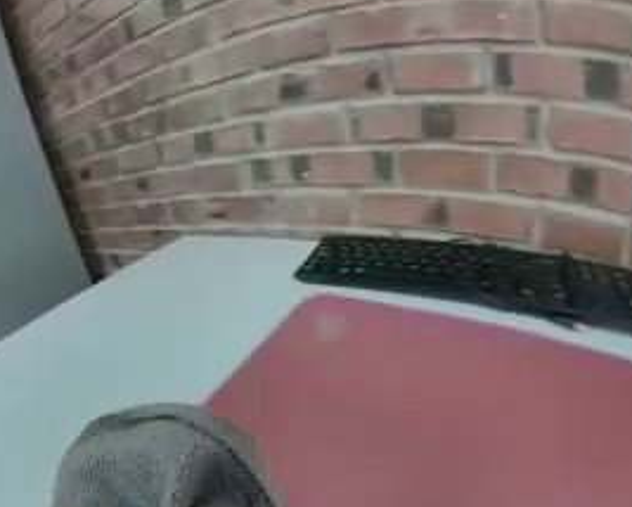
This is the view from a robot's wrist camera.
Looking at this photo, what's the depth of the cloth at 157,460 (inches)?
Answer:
roughly 3.6 in
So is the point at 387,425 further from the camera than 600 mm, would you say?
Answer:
no
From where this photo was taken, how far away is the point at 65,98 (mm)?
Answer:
roughly 666 mm
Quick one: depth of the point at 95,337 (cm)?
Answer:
roughly 34.5 cm
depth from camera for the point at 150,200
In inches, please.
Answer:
roughly 27.3 in
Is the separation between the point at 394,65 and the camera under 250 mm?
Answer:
no
